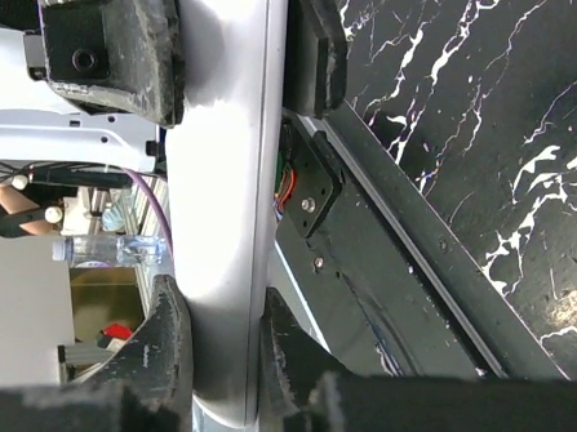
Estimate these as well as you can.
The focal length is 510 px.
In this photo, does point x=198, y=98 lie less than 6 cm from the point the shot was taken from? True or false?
false

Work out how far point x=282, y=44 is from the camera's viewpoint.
about 8.5 cm

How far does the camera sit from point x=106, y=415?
about 3.6 cm

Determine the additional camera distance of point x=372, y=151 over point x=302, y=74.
about 33.8 cm

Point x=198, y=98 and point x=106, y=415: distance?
about 6.5 cm

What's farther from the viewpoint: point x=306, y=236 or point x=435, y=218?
point x=306, y=236

